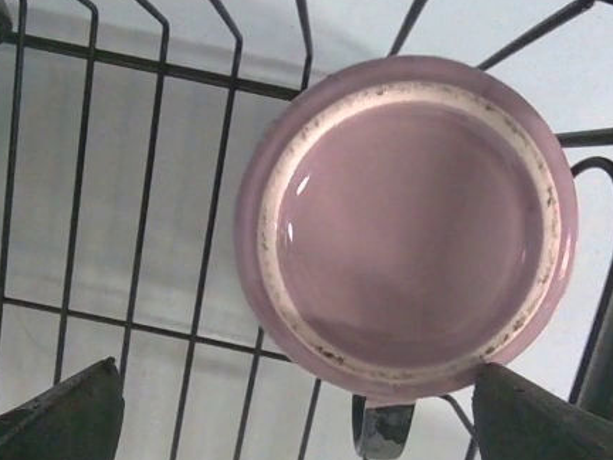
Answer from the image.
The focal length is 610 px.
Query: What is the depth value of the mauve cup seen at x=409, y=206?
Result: about 14.1 centimeters
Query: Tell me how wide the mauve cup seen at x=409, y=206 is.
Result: about 7.9 centimeters
